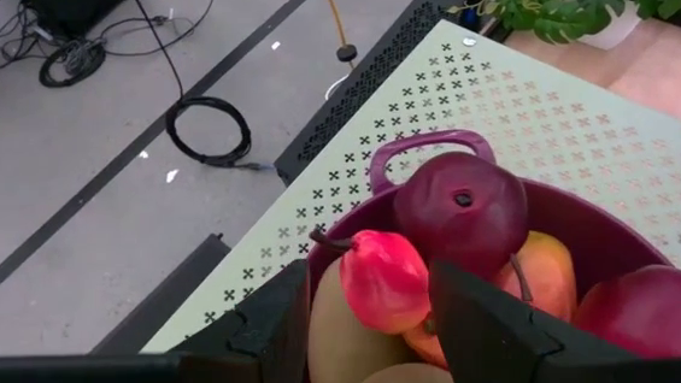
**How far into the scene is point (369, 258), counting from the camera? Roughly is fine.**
It's roughly 11 cm from the lens.

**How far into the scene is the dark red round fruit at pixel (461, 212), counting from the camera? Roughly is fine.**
It's roughly 12 cm from the lens.

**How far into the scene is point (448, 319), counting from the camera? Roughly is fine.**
It's roughly 9 cm from the lens.

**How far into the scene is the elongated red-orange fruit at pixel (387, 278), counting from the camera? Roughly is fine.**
It's roughly 11 cm from the lens.

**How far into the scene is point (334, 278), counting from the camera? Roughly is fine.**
It's roughly 15 cm from the lens.

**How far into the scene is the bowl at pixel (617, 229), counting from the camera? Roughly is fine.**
It's roughly 14 cm from the lens.

